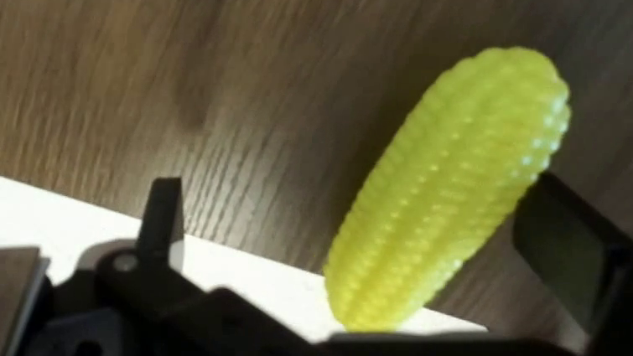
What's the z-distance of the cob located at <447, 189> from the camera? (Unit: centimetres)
15.2
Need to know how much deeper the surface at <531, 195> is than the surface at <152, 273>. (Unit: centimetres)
5.1
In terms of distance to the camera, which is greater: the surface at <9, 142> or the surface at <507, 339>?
surface at <9, 142>
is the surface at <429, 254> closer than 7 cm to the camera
No.
